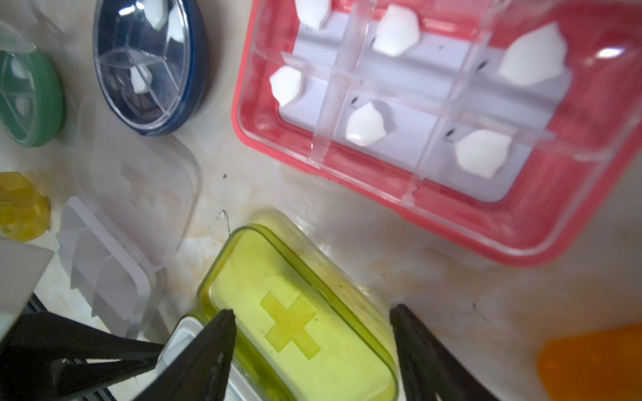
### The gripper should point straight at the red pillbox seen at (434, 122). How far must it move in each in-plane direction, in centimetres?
Go 4.1 centimeters right and 7.4 centimeters up.

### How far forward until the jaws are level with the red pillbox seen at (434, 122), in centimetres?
Around 1.8 centimeters forward.

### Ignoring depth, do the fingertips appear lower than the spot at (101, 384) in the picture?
No.

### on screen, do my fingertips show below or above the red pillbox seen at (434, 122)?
In the picture, the fingertips are below the red pillbox seen at (434, 122).

